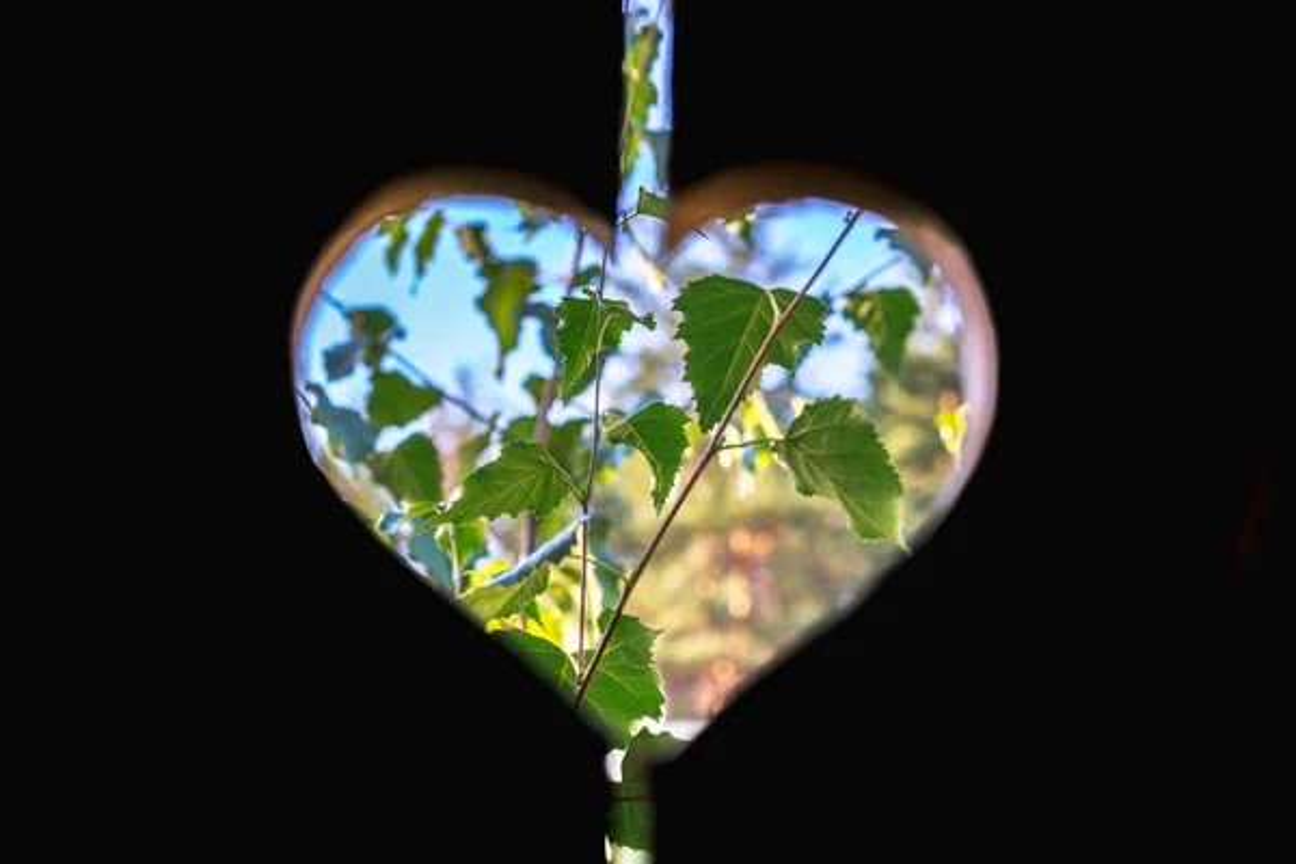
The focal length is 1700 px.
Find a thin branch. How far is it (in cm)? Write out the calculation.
Pixel: (703, 461)
Edge pixels: (573, 703), (858, 210)
Apparent size = √((858 − 573)² + (703 − 210)²) = 569 px
Physical size ≈ 16.2 cm
Distance = focal length × physical size ÷ apparent size = 1700 × 16.2 ÷ 569 = 48.4 cm
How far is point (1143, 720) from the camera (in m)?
0.34
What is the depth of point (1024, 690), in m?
0.34
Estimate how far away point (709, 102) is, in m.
0.36
